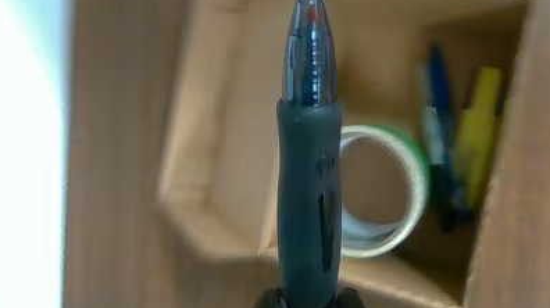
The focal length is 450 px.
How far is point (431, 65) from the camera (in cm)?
35.8
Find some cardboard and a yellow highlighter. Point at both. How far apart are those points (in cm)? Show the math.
Cardboard: at (393, 13), depth ≈ 34.6 cm
Yellow highlighter: at (477, 129), depth ≈ 33.7 cm
Gap in the image plane ≈ 10.9 cm
Depth gap = 34.6 - 33.7 = 0.9 cm
Distance = sqrt(gap in the image plane^2 + depth gap^2) = sqrt(10.9^2 + 0.9^2) = 10.9 cm
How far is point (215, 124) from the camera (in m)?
0.421
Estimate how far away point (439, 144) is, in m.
0.342
